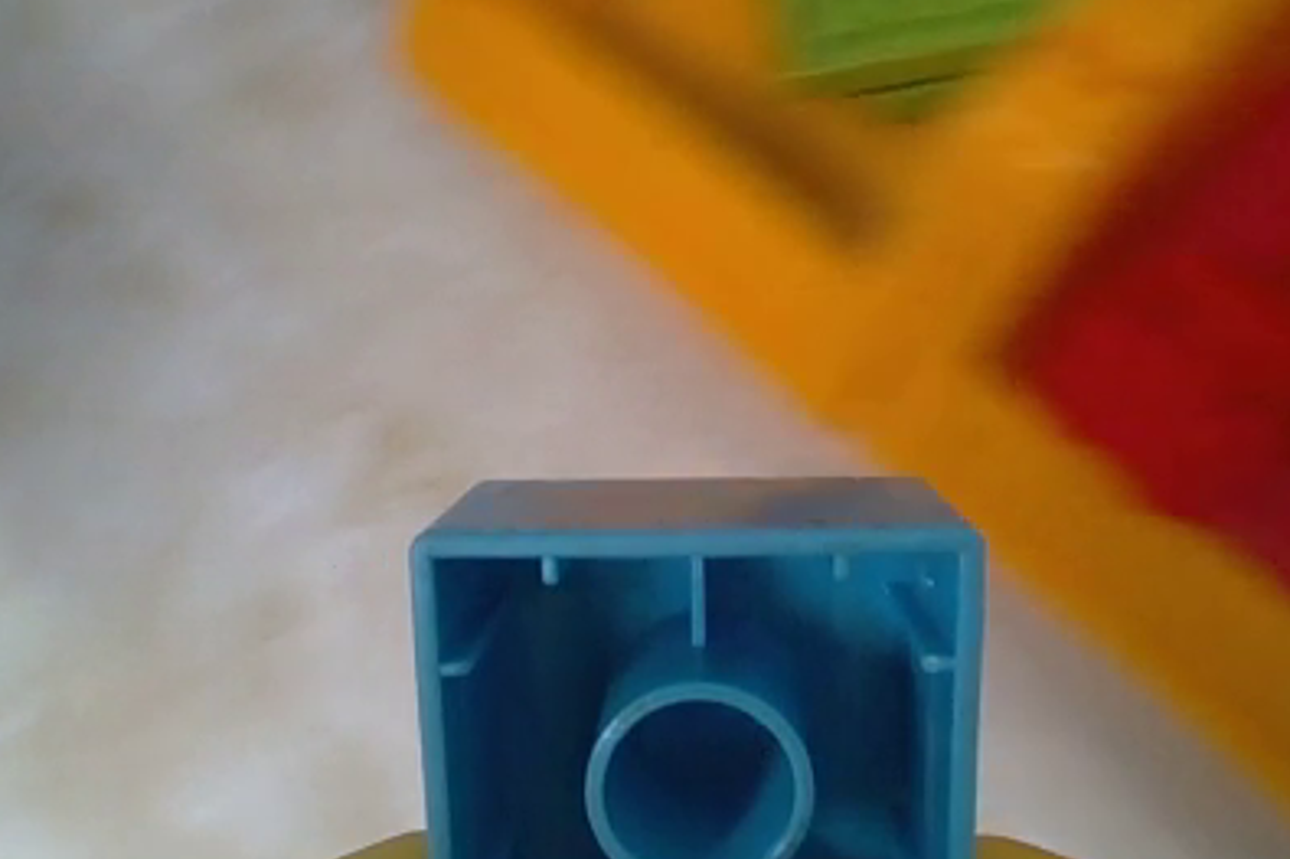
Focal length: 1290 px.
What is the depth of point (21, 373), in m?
0.274
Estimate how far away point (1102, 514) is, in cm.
19.8
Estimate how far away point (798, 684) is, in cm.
8.9
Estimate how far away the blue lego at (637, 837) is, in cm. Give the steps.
Real size ≈ 3.2 cm
Edges: (432, 837), (971, 837)
Apparent size = 971 − 432 = 539 px
Distance = focal length × real size / apparent size = 1290 × 3.2 / 539 = 7.7 cm
